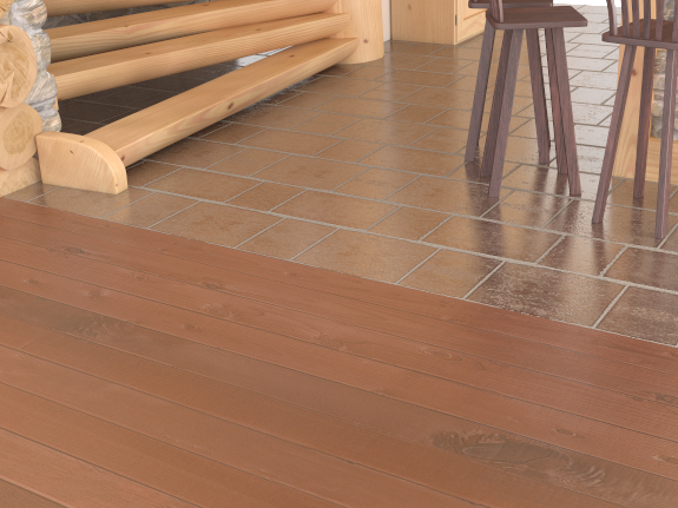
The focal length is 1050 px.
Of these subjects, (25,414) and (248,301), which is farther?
(248,301)

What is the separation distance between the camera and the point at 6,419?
342 centimetres

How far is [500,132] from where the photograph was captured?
16.5 ft

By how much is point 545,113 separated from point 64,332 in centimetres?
301

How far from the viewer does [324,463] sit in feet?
10.3

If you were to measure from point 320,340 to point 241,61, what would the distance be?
4653 millimetres

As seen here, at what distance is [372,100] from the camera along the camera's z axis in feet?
22.5

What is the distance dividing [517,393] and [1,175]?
3.15 meters

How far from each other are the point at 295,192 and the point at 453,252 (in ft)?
3.59

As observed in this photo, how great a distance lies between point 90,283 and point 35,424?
1.08 metres

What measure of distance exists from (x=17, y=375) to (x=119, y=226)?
139 cm

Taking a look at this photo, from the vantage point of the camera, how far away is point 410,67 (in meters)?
7.67

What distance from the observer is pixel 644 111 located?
4.81 metres

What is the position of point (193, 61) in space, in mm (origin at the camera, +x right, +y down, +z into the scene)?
(-929, -1231, 6624)

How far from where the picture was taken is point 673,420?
10.8ft

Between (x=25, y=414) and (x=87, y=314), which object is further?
(x=87, y=314)

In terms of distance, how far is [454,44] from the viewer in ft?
27.3

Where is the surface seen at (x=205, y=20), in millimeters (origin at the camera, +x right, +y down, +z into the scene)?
(-906, -1587, 7020)

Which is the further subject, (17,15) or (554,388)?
(17,15)

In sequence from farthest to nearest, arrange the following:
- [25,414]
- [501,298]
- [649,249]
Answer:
[649,249], [501,298], [25,414]

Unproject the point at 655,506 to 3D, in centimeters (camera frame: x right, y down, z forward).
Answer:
(86, 69, 291)

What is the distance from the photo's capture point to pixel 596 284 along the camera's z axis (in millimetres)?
4197

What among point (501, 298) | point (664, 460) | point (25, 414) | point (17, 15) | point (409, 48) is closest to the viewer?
point (664, 460)
